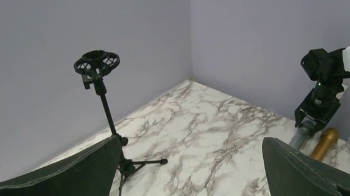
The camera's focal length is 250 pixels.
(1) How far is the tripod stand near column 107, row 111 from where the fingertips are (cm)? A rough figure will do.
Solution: It's 41 cm.
